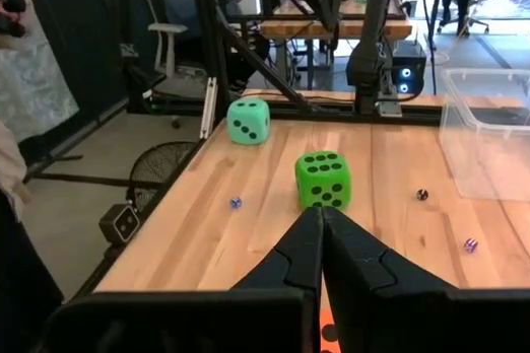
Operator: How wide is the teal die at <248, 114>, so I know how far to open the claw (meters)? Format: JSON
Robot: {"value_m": 0.092}
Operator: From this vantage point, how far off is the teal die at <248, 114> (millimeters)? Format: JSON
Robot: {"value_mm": 699}
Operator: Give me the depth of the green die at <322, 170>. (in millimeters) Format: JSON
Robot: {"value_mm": 523}
